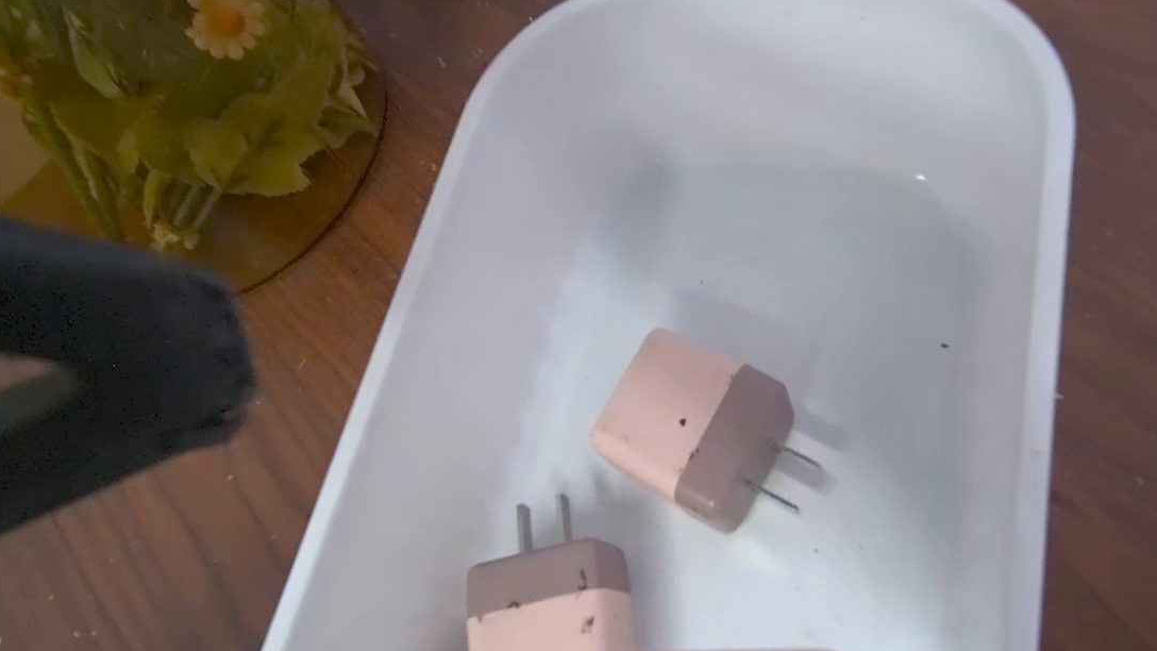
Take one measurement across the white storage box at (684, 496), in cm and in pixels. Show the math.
Real size ≈ 16.5 cm
Edges: (330, 472), (1045, 521)
Apparent size = √((1045 - 330)² + (521 - 472)²) = 717 px
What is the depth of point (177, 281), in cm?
7.3
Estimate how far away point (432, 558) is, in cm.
20.5
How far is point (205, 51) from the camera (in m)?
0.25
